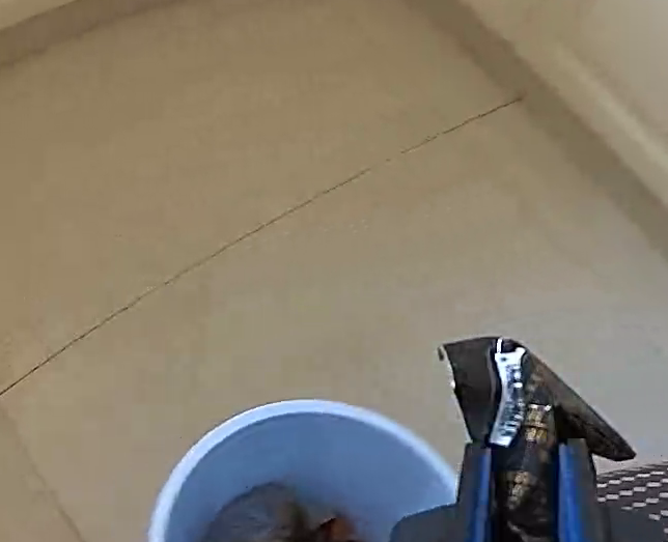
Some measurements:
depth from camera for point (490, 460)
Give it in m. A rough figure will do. 0.11 m
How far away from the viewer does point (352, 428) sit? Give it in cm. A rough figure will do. 49 cm
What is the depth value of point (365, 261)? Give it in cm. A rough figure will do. 86 cm
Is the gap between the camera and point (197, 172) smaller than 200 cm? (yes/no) yes
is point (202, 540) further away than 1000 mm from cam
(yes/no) no
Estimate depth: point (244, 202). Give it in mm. 873 mm
